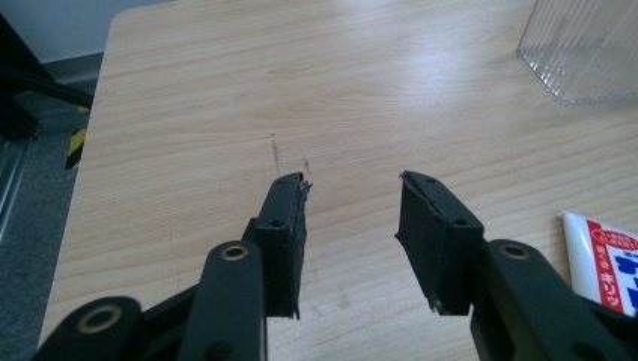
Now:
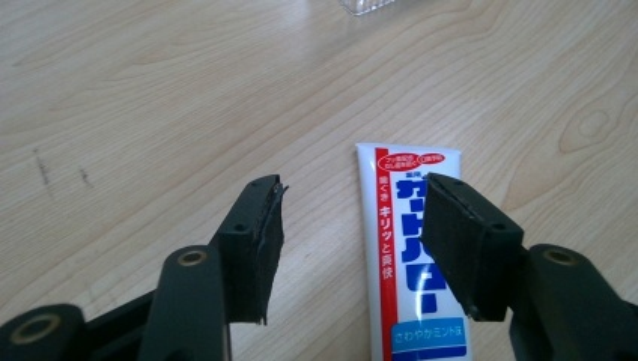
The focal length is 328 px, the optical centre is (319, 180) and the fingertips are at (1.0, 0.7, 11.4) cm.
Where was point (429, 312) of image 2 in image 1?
out of view
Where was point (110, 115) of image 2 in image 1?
[334, 125]
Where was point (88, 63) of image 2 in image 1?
[322, 84]
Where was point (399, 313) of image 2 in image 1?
out of view
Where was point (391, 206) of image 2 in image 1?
[614, 276]
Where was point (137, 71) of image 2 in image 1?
[360, 99]
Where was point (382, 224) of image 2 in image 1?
[606, 289]
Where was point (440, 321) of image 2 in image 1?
out of view
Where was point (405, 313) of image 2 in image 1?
out of view
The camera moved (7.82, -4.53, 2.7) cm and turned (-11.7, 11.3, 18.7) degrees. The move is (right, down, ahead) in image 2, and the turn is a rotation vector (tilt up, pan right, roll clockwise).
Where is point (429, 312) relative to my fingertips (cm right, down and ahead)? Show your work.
Same point in image 1: out of view, so can't triangulate
Depth by eye: about 13.3 cm
Right of the camera = (x - centre x) * depth / focal length = (429 - 319) * 13.3 / 328 = 4.5 cm
Down from the camera = (y - centre y) * depth / focal length = (312 - 180) * 13.3 / 328 = 5.4 cm
From the fingertips = (right, down, depth) - fingertips = (4.5, 5.4, 13.3) - (1.0, 0.7, 11.4) = (3.5, 4.7, 1.9) cm
Between the fingers? no
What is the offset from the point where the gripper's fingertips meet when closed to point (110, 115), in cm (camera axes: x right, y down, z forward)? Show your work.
Same point in image 1: (334, 125)
Lens distortion: small
Corrected for the turn = (334, 125) rotated by (11.7, -11.3, -18.7) degrees = (237, 61)
Disparity in x = 237 - 110 = 127 px
Pixels from centre = 237 - 319 = -82 px
Depth = (focal length * move right - pixels from centre * move ahead) / disparity = (328 * 7.82 - (-82) * 2.7) / 127 = (2564.96 - (-221.4)) / 127 = 2786.36 / 127 = 21.9 cm
Right of the camera: about -14.1 cm
Down from the camera: about -4.4 cm
From the fingertips = (right, down, depth) - fingertips = (-14.1, -4.4, 21.9) - (1.0, 0.7, 11.4) = (-15.1, -5.1, 10.5) cm
Between the fingers? no
